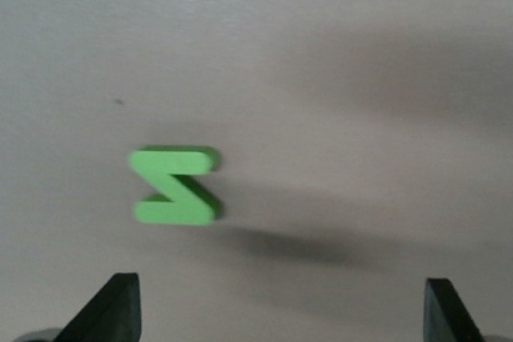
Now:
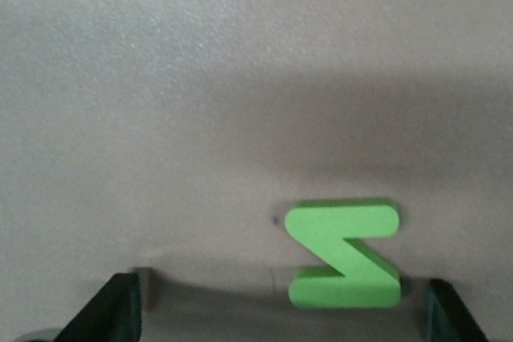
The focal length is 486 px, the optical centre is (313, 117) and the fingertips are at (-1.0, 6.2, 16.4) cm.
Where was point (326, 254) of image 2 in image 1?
[159, 185]
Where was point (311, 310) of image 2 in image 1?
[150, 224]
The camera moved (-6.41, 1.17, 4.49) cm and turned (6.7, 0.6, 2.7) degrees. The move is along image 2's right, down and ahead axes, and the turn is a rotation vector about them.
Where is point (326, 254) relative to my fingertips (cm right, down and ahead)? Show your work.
In image 1: (159, 185)
Lens distortion: small
With the camera's turn undone = (159, 185) rotated by (-6.7, -0.6, -2.7) degrees = (154, 252)
Shift in x = 154 - 326 = -172 px
Pixels from centre = 154 - 313 = -159 px
Depth = (focal length * move right - pixels from centre * move ahead) / shift = (486 * (-6.41) - (-159) * 4.49) / (-172) = (-3115.26 - (-713.91)) / (-172) = -2401.35 / (-172) = 14.0 cm
Right of the camera = (x - centre x) * depth / focal length = (326 - 313) * 14.0 / 486 = 0.4 cm
Down from the camera = (y - centre y) * depth / focal length = (254 - 117) * 14.0 / 486 = 3.9 cm
From the fingertips = (right, down, depth) - fingertips = (0.4, 3.9, 14.0) - (-1.0, 6.2, 16.4) = (1.4, -2.3, -2.4) cm
If I closed now, would that point be between the fingertips? no
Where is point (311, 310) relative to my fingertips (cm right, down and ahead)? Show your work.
In image 1: (150, 224)
Lens distortion: small
With the camera's turn undone = (150, 224) rotated by (-6.7, -0.6, -2.7) degrees = (145, 294)
Shift in x = 145 - 311 = -166 px
Pixels from centre = 145 - 313 = -168 px
Depth = (focal length * move right - pixels from centre * move ahead) / shift = (486 * (-6.41) - (-168) * 4.49) / (-166) = (-3115.26 - (-754.32)) / (-166) = -2360.94 / (-166) = 14.2 cm
Right of the camera = (x - centre x) * depth / focal length = (311 - 313) * 14.2 / 486 = -0.1 cm
Down from the camera = (y - centre y) * depth / focal length = (310 - 117) * 14.2 / 486 = 5.6 cm
From the fingertips = (right, down, depth) - fingertips = (-0.1, 5.6, 14.2) - (-1.0, 6.2, 16.4) = (0.9, -0.6, -2.2) cm
If I closed now, would that point be between the fingertips? yes
